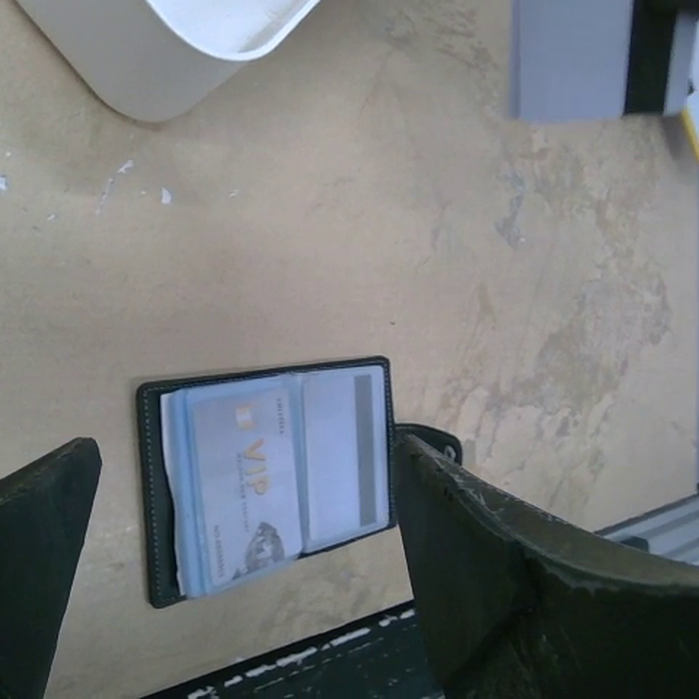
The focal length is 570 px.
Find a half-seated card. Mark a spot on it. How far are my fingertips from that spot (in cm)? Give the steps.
Where the fingertips would meet: at (243, 450), depth: about 14.8 cm
Half-seated card: at (265, 465), depth: about 27.9 cm
Ahead = object depth - fingertip depth = 27.9 - 14.8 = 13.1 cm
Right of the fingertips: about 0.3 cm
Down from the fingertips: about 2.9 cm
Distance = sqrt(ahead^2 + right^2 + down^2) = sqrt(13.1^2 + 0.3^2 + 2.9^2) = 13.4 cm
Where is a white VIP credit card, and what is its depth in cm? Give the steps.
Position in the image: (243, 433)
Edges: (238, 396), (259, 568)
Apparent size = sqrt((259 - 238)^2 + (568 - 396)^2) = 173 px
Actual size: about 8.5 cm
Distance from the camera = focal length * actual size / apparent size = 570 * 8.5 / 173 = 28.0 cm
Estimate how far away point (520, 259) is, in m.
0.423
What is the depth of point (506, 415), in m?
0.414
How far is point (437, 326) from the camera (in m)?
0.370
